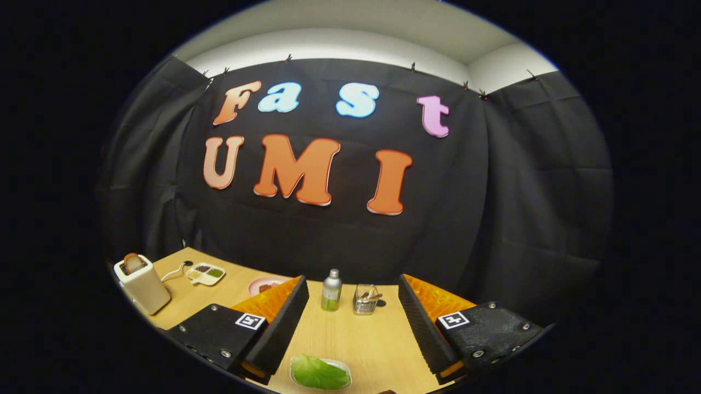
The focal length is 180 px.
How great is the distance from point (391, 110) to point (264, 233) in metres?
0.86

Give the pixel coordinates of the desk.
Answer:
[361, 345]

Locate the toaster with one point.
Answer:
(142, 285)

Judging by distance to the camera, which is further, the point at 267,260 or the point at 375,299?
the point at 267,260

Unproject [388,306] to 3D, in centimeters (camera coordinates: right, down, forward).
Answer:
(11.3, 39.9, 51.3)

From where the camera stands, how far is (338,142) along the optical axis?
706 mm

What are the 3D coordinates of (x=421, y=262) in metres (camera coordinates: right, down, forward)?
(0.312, 0.311, 0.755)

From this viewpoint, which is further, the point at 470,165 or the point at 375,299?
the point at 470,165

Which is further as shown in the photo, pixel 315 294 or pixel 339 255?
pixel 339 255

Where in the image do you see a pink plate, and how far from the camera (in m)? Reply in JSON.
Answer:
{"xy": [255, 287], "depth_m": 0.489}

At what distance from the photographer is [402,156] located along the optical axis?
71.8 cm

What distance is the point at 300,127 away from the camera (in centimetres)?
69.9

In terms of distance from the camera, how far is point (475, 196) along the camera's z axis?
75.2 centimetres

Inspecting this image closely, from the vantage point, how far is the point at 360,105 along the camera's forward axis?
709mm

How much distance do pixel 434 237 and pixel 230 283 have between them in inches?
34.46

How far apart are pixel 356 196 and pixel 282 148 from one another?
40.1cm

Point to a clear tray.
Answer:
[345, 368]

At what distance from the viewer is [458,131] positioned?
73.1 centimetres

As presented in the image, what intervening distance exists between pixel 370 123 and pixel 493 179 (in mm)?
724

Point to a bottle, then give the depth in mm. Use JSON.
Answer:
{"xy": [331, 290], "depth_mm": 444}

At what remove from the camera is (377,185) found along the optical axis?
0.72 meters

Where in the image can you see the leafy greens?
(318, 372)

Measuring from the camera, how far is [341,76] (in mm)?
694
